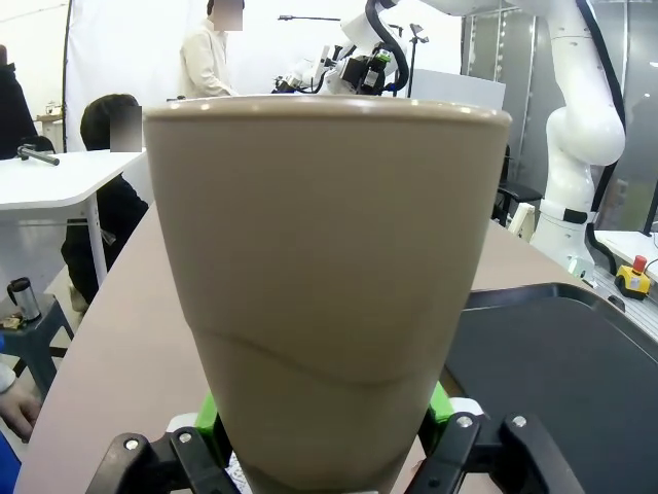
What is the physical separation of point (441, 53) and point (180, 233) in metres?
3.331

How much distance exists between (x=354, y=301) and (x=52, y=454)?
0.217 meters

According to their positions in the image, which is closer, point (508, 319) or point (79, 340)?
point (79, 340)

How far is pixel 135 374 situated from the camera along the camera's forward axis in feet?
0.745

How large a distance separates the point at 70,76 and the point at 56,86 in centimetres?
222.7

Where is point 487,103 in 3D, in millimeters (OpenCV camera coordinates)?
(956, -868, 1946)

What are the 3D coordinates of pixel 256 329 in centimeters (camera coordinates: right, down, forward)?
(-1.3, 1.4, 6.6)

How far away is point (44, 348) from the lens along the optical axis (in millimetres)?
903

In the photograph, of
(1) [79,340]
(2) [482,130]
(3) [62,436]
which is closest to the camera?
(2) [482,130]

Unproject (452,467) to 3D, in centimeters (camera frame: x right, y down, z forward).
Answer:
(3.0, 5.2, 7.5)

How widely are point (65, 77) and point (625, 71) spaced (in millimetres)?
3998

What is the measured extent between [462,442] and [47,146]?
3.588m

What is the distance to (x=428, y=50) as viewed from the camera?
8.897 feet

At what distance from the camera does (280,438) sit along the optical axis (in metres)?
0.083

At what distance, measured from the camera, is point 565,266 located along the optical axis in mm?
646

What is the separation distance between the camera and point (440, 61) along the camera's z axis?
109.55 inches

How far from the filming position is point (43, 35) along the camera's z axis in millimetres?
2860

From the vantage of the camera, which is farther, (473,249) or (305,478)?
(305,478)

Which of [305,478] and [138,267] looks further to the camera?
[138,267]

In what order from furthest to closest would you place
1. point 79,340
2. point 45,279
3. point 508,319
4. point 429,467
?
point 45,279 > point 508,319 > point 79,340 > point 429,467

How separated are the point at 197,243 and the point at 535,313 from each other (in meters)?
0.369

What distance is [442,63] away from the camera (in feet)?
9.187

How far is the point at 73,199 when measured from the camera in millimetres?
609
